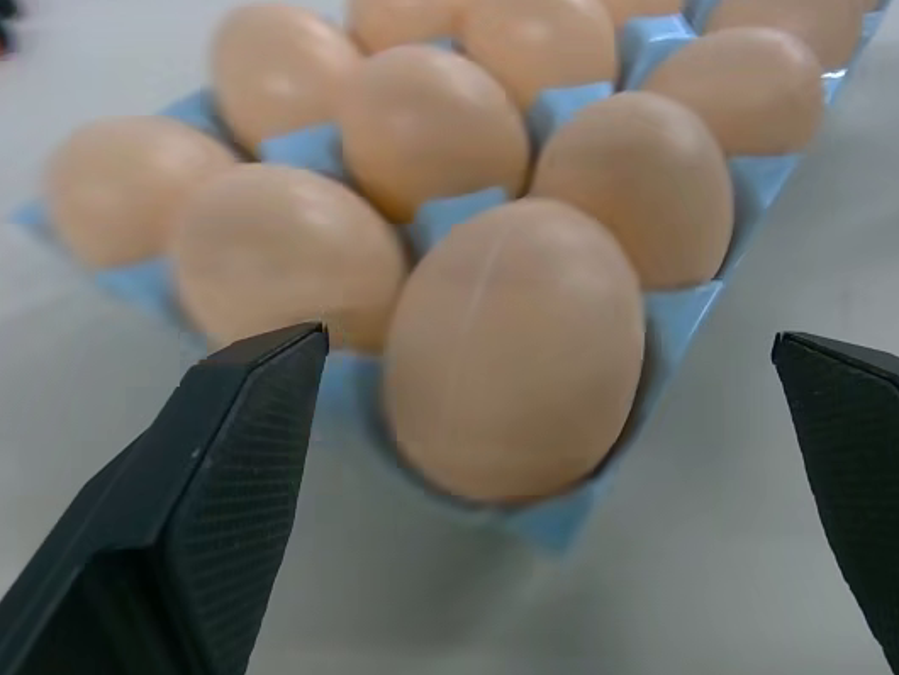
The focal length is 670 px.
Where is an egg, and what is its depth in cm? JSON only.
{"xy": [514, 351], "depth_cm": 9.3}
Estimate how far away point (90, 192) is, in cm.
13.9
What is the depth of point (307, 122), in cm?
16.3
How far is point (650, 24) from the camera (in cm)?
18.0
